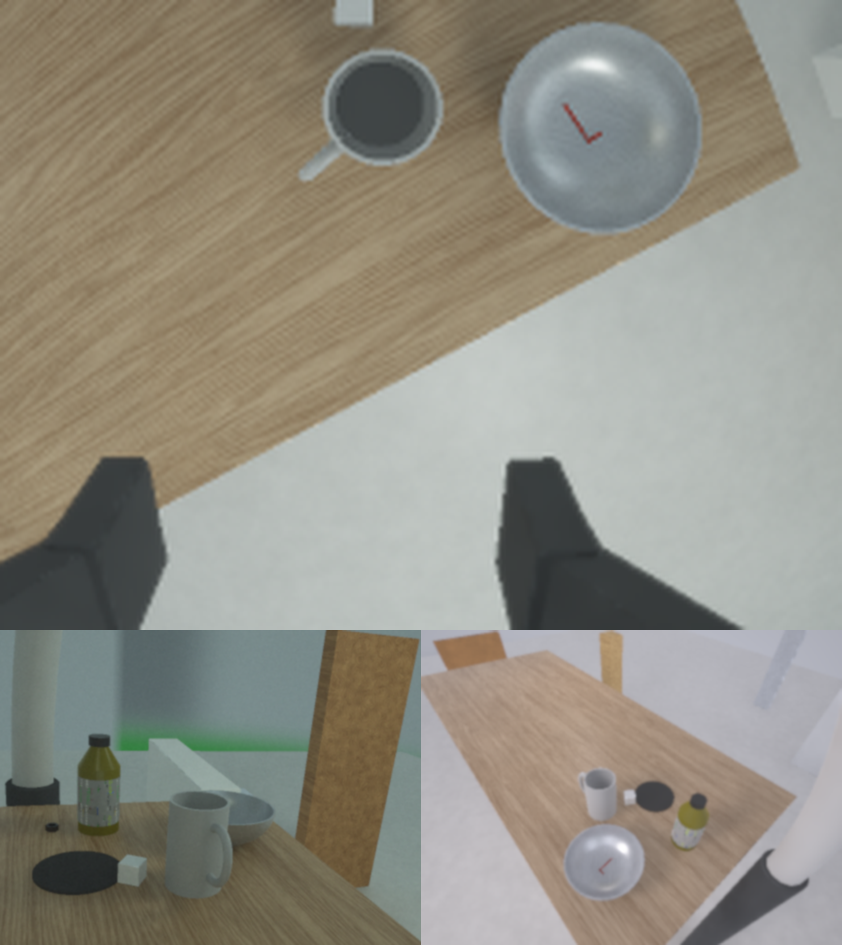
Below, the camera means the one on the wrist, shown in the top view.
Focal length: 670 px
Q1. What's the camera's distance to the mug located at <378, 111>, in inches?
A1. 18.7 in.

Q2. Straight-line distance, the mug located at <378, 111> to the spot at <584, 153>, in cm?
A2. 15.7 cm.

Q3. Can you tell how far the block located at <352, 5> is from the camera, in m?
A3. 0.428 m.

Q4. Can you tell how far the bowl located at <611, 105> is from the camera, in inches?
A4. 19.0 in.

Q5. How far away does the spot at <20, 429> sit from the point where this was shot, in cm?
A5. 53.8 cm.

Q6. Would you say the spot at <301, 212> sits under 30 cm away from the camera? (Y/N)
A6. N.

